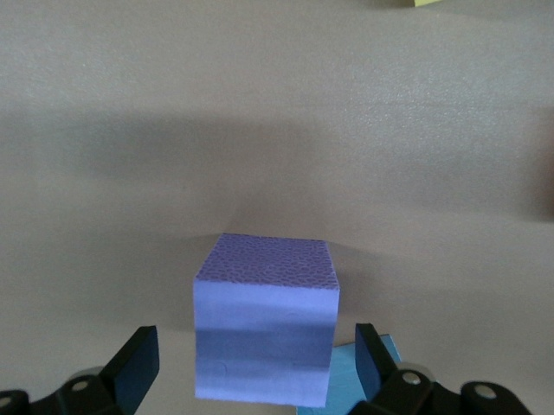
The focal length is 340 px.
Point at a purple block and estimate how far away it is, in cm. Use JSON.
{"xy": [266, 291], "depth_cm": 13.4}
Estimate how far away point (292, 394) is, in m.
0.144
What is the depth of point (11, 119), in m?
0.179
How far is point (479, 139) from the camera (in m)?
0.173
